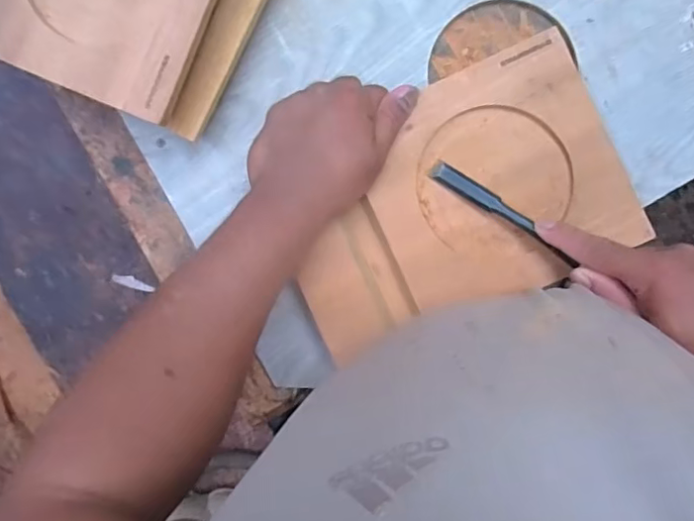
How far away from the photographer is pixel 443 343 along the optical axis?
0.296 m

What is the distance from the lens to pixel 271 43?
18.20 inches

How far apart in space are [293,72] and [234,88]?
0.051 meters

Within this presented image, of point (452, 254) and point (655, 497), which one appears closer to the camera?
point (655, 497)

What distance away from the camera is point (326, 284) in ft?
1.379

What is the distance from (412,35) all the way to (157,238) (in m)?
0.272

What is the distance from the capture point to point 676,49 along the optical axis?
430mm

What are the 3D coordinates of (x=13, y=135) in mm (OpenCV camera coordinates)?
(-841, -317, 1434)

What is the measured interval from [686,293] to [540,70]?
188mm

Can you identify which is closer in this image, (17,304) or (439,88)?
(439,88)

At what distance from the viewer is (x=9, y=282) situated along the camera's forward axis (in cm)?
144.2

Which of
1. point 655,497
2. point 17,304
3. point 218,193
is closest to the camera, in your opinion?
point 655,497

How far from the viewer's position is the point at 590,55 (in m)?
0.437

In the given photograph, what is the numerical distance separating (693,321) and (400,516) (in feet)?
0.790

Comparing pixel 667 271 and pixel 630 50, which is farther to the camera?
pixel 630 50

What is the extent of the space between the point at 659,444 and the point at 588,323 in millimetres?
93

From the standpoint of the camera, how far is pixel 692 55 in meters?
0.431

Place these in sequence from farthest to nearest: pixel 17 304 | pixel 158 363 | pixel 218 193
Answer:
pixel 17 304, pixel 218 193, pixel 158 363

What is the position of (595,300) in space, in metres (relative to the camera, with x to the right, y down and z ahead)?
(0.148, 0.024, 0.333)

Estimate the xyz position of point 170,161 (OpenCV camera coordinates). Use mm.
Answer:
(-148, -83, 475)

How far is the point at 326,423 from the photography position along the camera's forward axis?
260 mm

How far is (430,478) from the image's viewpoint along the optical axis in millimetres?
196

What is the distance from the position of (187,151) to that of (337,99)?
15.2 centimetres
